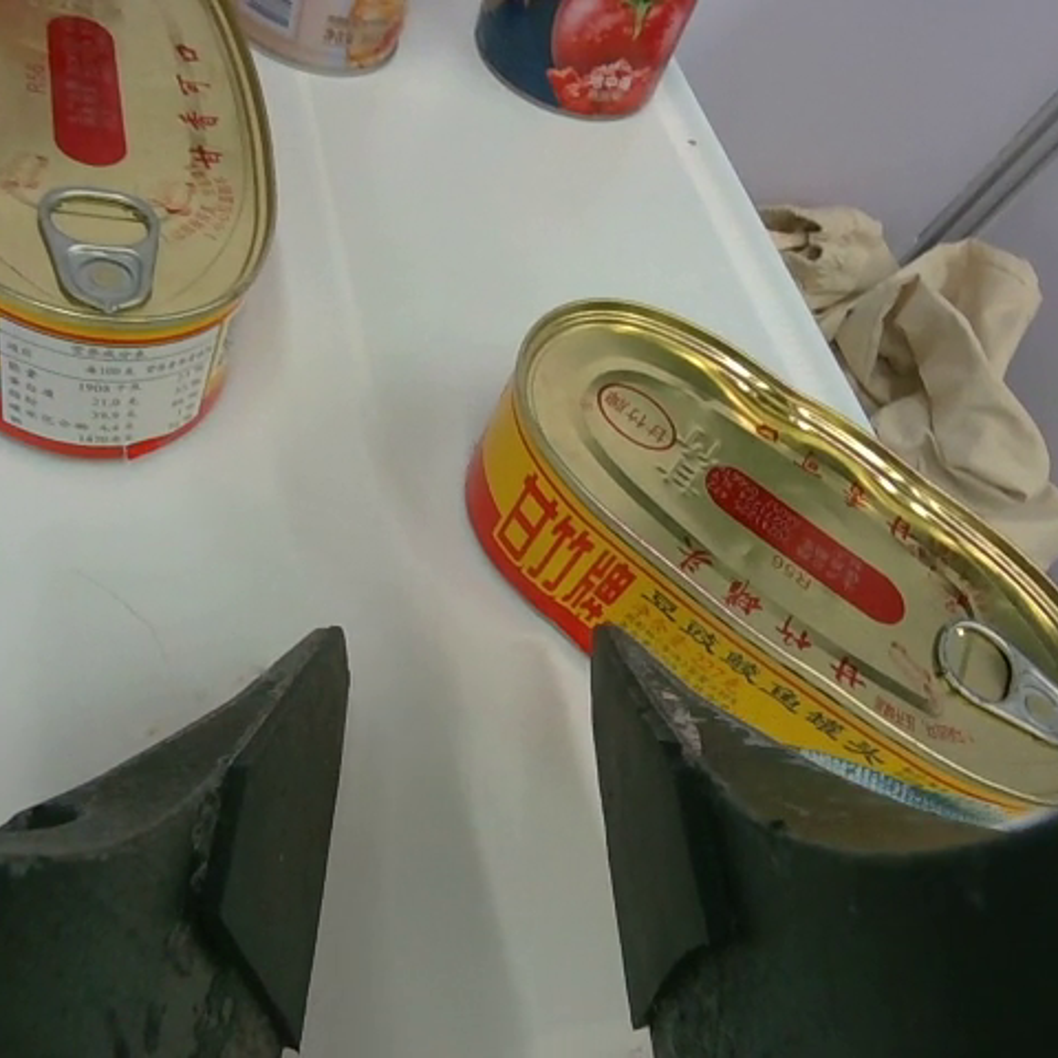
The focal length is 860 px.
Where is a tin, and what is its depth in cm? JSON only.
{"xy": [84, 159], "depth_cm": 17.0}
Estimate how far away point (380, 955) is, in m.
0.146
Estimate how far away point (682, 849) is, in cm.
7.8
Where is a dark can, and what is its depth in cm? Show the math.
Location: (585, 56)
Endpoints: (483, 59), (668, 59)
Span in pixels = 668 - 483 = 185 px
Real span ≈ 6.6 cm
Distance from the camera = focal length * real span / span in pixels = 860 * 6.6 / 185 = 30.7 cm
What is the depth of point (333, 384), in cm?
21.2
